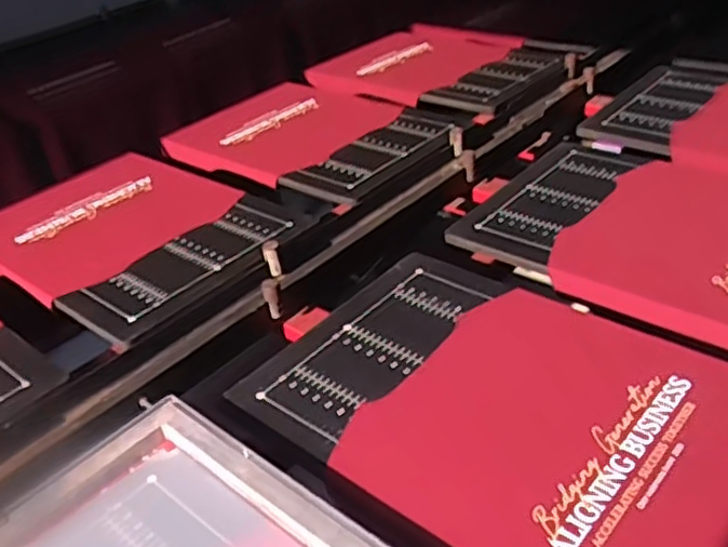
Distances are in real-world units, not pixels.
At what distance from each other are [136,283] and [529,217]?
0.61 m

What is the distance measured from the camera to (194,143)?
1.50 meters

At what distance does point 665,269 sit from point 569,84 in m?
0.64

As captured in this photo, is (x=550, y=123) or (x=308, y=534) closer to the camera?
(x=308, y=534)

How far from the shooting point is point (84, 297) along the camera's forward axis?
1.07 meters

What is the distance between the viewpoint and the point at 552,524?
2.226 ft

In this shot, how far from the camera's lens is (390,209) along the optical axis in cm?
118.5

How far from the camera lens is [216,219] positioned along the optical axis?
4.007 ft

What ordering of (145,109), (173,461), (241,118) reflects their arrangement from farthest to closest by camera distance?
(145,109) → (241,118) → (173,461)

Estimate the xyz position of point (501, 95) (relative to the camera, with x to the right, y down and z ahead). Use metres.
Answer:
(0.294, -0.380, 1.530)

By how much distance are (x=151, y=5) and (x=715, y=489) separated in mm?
2307

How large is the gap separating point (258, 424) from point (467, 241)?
1.483 ft

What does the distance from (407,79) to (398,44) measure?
21.3 centimetres

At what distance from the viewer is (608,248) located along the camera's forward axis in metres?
1.11

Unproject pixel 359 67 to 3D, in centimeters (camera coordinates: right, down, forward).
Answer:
(-1.2, -50.6, 176.0)

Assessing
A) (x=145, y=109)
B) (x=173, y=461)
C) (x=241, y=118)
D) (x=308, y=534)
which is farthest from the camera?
(x=145, y=109)

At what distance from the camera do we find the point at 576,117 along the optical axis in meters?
1.53

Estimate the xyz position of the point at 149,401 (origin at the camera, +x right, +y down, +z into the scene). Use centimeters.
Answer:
(-25.3, 15.1, 84.5)

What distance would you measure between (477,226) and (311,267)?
276mm

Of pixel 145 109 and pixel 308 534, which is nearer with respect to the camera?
pixel 308 534

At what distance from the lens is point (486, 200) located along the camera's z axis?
4.068ft

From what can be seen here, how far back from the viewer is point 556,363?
849 millimetres

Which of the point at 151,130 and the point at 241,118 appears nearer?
the point at 241,118
